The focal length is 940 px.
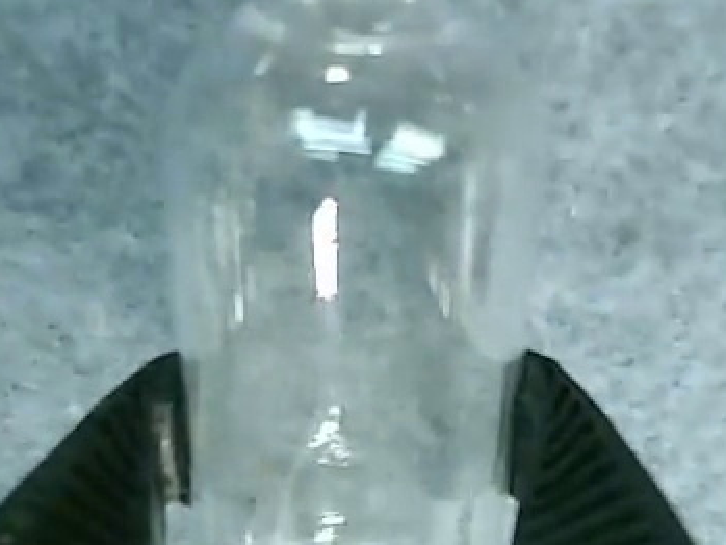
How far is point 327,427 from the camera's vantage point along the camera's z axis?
13.2 cm

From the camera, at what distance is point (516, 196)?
0.120 metres

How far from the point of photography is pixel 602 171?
0.121 meters

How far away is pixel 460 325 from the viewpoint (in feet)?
0.412

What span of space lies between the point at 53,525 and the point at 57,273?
0.052m

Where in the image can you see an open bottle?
(346, 134)

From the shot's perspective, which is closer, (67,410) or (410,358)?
(410,358)

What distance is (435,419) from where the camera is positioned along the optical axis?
0.132 metres

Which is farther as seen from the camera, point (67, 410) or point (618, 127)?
point (67, 410)

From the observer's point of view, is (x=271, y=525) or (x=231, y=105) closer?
(x=231, y=105)

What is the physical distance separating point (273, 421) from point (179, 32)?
5.4 centimetres

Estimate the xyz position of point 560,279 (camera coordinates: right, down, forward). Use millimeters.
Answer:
(27, 1, 129)

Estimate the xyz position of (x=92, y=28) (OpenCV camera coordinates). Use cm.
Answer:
(-3.4, -3.1, 11.8)

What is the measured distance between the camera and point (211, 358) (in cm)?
13.1

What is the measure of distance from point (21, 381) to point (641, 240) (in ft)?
0.312

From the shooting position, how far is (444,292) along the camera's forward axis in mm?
123

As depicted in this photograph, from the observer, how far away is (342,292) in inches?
4.85

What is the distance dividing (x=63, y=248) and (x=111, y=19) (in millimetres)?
35
